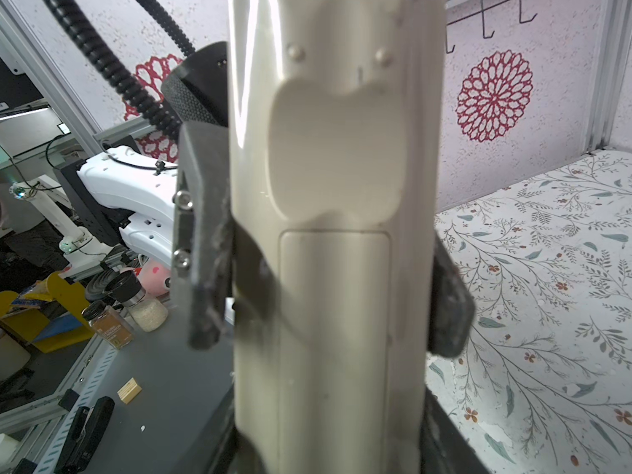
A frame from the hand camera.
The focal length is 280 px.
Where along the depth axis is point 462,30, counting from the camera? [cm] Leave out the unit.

52.2

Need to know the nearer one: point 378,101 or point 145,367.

point 378,101

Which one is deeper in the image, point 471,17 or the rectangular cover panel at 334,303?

point 471,17

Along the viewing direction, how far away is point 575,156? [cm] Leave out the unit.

68.1

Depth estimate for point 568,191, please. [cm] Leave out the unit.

53.3

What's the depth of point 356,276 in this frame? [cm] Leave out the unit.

6.5

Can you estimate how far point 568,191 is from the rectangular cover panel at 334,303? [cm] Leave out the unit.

68.8

